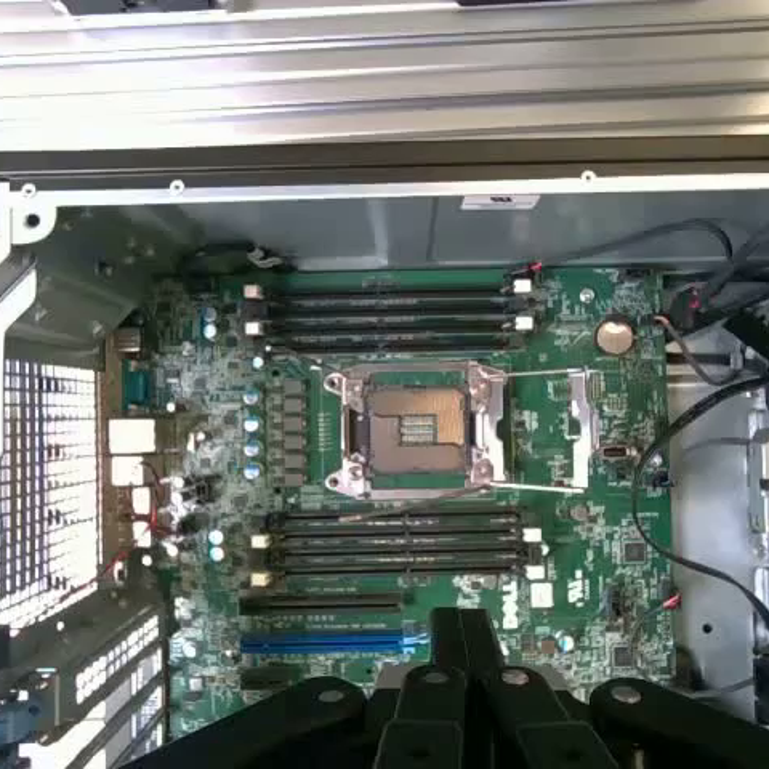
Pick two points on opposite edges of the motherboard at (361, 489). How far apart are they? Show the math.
Physical span ≈ 26.8 cm
Opposite edges: (159, 507), (633, 467)
Span in the image = √((633 - 159)² + (507 - 467)²) = 476 px
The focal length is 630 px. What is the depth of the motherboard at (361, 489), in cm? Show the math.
Distance = focal length · physical span / span in the image = 630 · 26.8 / 476 = 35.5 cm
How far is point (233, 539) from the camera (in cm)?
35.5
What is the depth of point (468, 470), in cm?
35.4
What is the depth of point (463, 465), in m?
0.354
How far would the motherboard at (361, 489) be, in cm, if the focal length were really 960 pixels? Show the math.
Distance = focal length · physical span / span in the image = 960 · 26.8 / 476 = 54.1 cm
